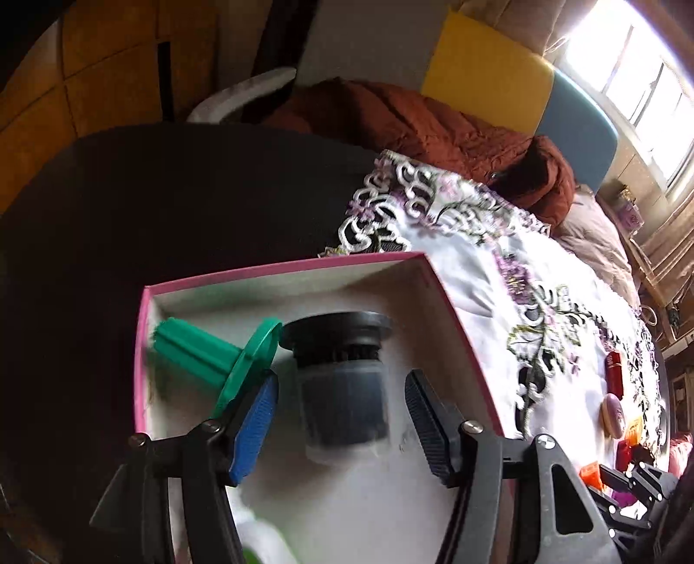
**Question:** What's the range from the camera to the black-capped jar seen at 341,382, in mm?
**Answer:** 103 millimetres

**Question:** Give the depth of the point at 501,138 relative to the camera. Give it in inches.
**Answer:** 18.7 inches

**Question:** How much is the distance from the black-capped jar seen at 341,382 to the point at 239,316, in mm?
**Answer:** 90 millimetres

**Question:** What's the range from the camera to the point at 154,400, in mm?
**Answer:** 117 millimetres

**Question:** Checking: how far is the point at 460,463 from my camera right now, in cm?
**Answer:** 6.2 centimetres

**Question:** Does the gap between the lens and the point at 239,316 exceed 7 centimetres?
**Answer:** yes

